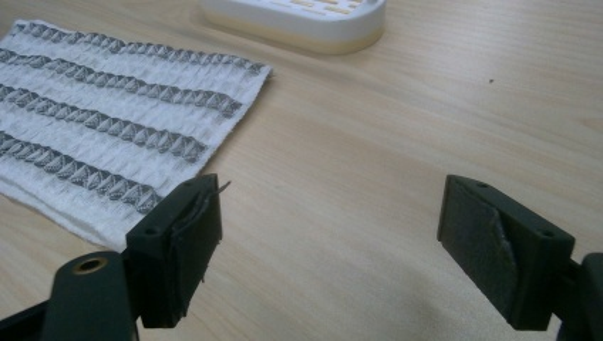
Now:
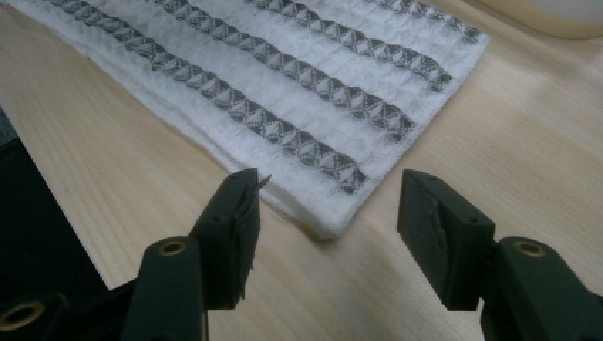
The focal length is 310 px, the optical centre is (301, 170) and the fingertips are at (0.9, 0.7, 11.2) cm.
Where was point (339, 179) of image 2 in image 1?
[137, 205]
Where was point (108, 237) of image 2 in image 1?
out of view
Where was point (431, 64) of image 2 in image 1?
[224, 98]
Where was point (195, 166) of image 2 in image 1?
[30, 226]
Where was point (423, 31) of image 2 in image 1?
[219, 75]
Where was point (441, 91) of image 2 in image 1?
[233, 116]
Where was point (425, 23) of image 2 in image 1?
[221, 68]
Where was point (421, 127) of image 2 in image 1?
[213, 148]
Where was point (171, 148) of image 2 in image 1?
[11, 216]
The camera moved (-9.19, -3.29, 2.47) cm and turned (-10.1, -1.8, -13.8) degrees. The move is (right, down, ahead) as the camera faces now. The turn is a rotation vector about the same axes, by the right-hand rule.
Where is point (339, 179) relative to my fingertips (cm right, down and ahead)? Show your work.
Same point in image 1: (137, 205)
Lens distortion: small
Corrected for the turn = (137, 205) rotated by (10.1, 1.8, 13.8) degrees = (151, 112)
Disparity in x = 151 − 339 = -188 px
Pixels from centre = 151 − 301 = -150 px
Depth = (focal length × move right − pixels from centre × move ahead) / disparity = (310 × (-9.19) − (-150) × 2.47) / (-188) = (-2848.9 − (-370.5)) / (-188) = -2478.4 / (-188) = 13.2 cm
Right of the camera = (x − centre x) × depth / focal length = (339 − 301) × 13.2 / 310 = 1.6 cm
Down from the camera = (y − centre y) × depth / focal length = (179 − 170) × 13.2 / 310 = 0.4 cm
From the fingertips = (right, down, depth) − fingertips = (1.6, 0.4, 13.2) − (0.9, 0.7, 11.2) = (0.7, -0.3, 2.0) cm
Between the fingers? no
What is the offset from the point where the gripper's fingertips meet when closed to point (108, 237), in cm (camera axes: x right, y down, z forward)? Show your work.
Same point in image 1: out of view, so can't triangulate
Estimated depth ≈ 13.0 cm
Right of the camera = (x − centre x) × depth / focal length = (108 − 301) × 13.0 / 310 = -8.1 cm
Down from the camera = (y − centre y) × depth / focal length = (237 − 170) × 13.0 / 310 = 2.8 cm
From the fingertips = (right, down, depth) − fingertips = (-8.1, 2.8, 13.0) − (0.9, 0.7, 11.2) = (-9.0, 2.1, 1.8) cm
Between the fingers? no
